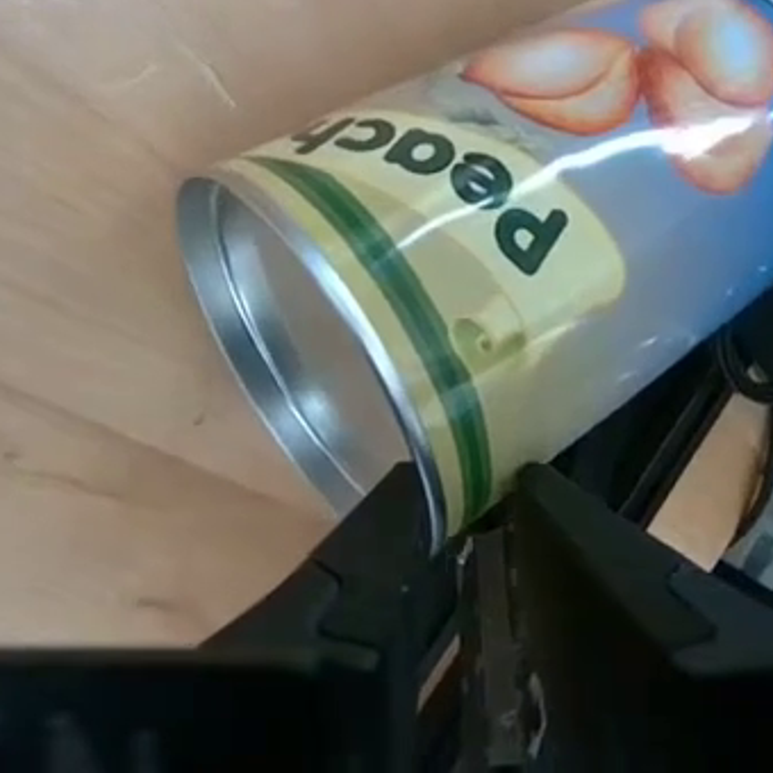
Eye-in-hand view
In the wrist view, how should the gripper be shifted to sit in line with the blue-topped can at (469,253) (inches)? Reply in plain English.
Needs 0.1 inches left and 1.4 inches up to point at the blue-topped can at (469,253).
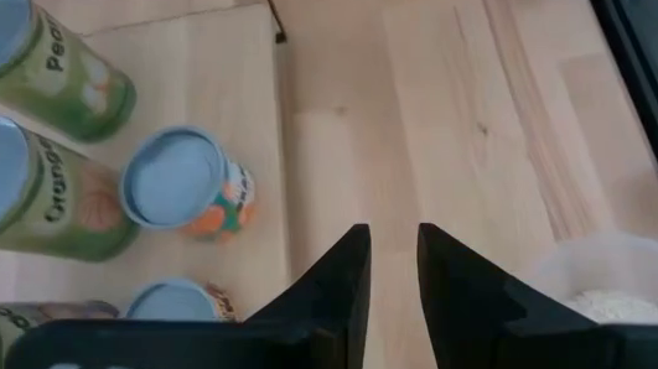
In the wrist view, how should the gripper be shifted to sit in line with the can at (24,60) (inches)? Reply in plain English.
Needs 7.9 inches left and 1.4 inches up to point at the can at (24,60).
